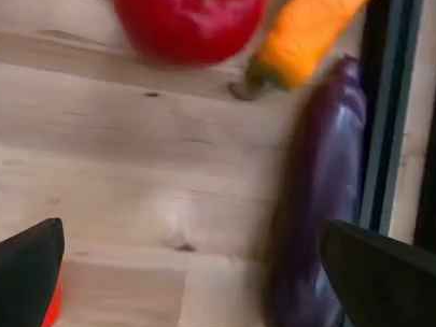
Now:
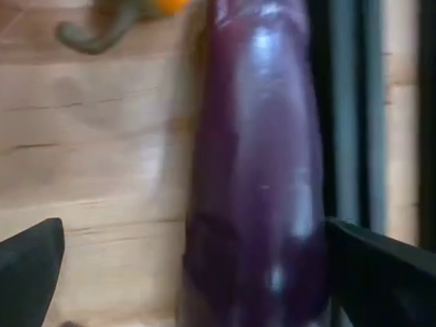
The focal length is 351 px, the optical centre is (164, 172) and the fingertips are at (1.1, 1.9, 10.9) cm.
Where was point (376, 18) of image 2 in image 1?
[401, 115]
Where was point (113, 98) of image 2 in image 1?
[245, 125]
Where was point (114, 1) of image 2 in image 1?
[263, 77]
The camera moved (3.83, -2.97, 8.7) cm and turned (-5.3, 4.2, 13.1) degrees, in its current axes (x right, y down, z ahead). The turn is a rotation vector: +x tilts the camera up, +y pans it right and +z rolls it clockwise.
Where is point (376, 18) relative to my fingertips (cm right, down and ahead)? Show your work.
Same point in image 1: (401, 115)
Lens distortion: small, but the point shifts too little to triangulate reliably
Estimated depth ~ 11.2 cm
Right of the camera ~ 6.9 cm
Down from the camera ~ -5.0 cm
From the fingertips = (right, down, depth) - fingertips = (6.9, -5.0, 11.2) - (1.1, 1.9, 10.9) = (5.8, -6.9, 0.3) cm
Between the fingers? no
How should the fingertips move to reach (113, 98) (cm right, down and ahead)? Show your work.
Same point in image 1: (245, 125)
Lens distortion: small
Without the rotation = (245, 125) rotated by (5.3, -4.2, -13.1) degrees = (203, 78)
Shift in x = 203 - 113 = 90 px
Pixels from centre = 203 - 164 = 39 px
Depth = (focal length * move right - pixels from centre * move ahead) / shift = (351 * 3.83 - 39 * 8.7) / 90 = (1344.33 - 339.3) / 90 = 1005.03 / 90 = 11.2 cm
Right of the camera = (x - centre x) * depth / focal length = (113 - 164) * 11.2 / 351 = -1.6 cm
Down from the camera = (y - centre y) * depth / focal length = (98 - 172) * 11.2 / 351 = -2.4 cm
From the fingertips = (right, down, depth) - fingertips = (-1.6, -2.4, 11.2) - (1.1, 1.9, 10.9) = (-2.7, -4.3, 0.3) cm
Between the fingers? no
